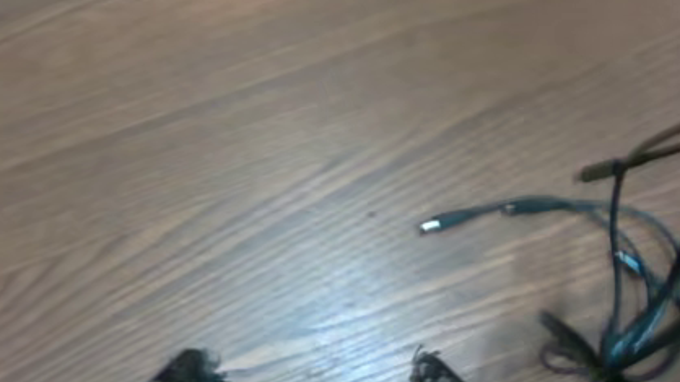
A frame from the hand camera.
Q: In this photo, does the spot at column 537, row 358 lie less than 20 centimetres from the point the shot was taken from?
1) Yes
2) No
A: 2
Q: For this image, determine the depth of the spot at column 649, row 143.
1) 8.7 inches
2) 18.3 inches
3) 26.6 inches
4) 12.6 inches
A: 2
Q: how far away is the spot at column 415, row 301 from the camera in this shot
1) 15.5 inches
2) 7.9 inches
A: 1
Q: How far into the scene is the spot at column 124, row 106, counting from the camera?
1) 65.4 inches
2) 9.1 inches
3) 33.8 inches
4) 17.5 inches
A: 4
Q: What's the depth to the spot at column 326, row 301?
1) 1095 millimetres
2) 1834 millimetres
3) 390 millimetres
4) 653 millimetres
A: 3
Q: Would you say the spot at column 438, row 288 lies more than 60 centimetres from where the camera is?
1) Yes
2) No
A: 2
